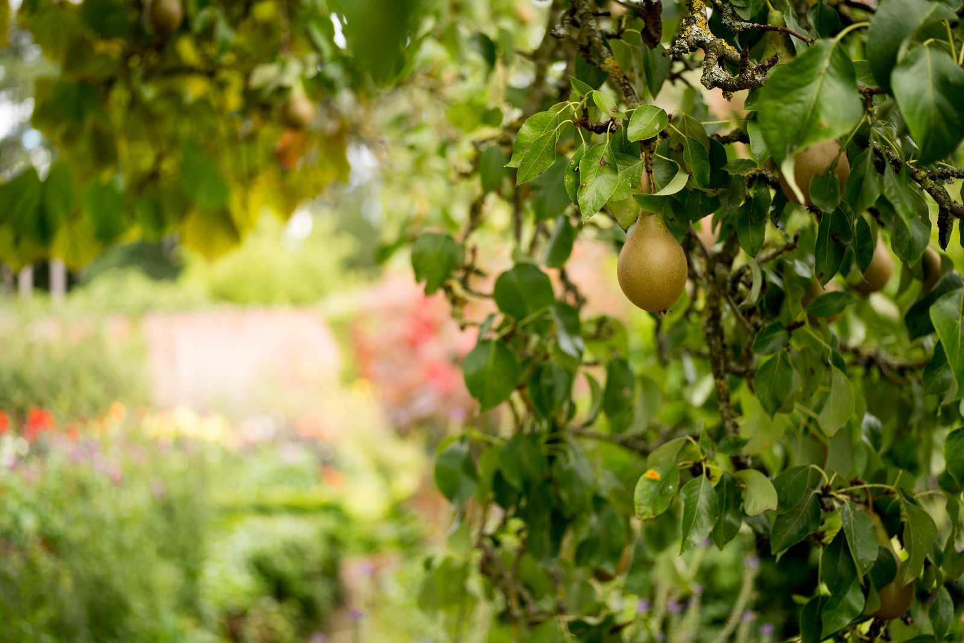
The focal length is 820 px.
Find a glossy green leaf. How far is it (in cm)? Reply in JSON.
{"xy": [809, 100], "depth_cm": 52.1}
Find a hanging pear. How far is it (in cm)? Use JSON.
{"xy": [652, 265], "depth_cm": 68.1}
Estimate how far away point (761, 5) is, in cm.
68.6
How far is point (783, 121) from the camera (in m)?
0.521
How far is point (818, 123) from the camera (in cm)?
51.6
